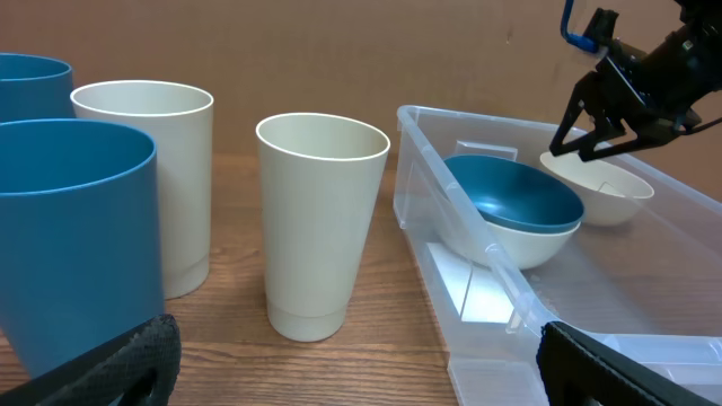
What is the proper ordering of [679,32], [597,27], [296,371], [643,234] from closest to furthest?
[296,371]
[679,32]
[597,27]
[643,234]

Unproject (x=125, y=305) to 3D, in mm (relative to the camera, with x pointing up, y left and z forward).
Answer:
(-56, 132, 202)

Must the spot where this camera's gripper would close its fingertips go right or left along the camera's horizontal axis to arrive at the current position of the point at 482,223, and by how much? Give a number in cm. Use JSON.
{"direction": "right", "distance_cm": 8.1}

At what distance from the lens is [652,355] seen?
0.178m

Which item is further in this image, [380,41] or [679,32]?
[380,41]

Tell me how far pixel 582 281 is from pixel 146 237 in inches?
17.44

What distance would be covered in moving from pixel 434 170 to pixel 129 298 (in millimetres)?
235

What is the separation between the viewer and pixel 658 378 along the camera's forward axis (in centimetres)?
6.5

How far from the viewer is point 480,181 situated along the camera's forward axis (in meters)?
0.491

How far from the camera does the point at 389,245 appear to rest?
438 millimetres

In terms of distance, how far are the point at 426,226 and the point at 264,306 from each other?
186mm

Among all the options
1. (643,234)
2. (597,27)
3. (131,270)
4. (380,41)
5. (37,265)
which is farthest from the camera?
(380,41)

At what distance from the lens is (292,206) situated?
23.0 centimetres

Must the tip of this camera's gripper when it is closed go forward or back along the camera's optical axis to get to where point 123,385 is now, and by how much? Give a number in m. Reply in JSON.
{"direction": "back", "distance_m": 0.022}

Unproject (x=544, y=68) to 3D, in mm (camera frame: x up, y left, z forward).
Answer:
(215, -287, 574)

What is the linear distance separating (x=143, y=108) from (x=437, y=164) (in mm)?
255

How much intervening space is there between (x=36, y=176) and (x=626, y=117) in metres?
0.453

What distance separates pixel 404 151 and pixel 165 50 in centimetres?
36.8

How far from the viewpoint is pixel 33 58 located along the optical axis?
328mm

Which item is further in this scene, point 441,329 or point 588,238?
point 588,238

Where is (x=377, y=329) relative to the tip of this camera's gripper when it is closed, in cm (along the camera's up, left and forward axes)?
(-7.7, -1.4, 22.6)

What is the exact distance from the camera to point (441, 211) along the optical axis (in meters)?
0.331

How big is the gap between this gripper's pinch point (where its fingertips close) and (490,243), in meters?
0.157

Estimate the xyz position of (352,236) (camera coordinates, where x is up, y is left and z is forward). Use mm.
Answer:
(-22, 7, 252)

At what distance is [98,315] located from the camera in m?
0.192

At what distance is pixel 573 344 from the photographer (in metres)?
0.081

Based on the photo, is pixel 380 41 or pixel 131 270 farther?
pixel 380 41
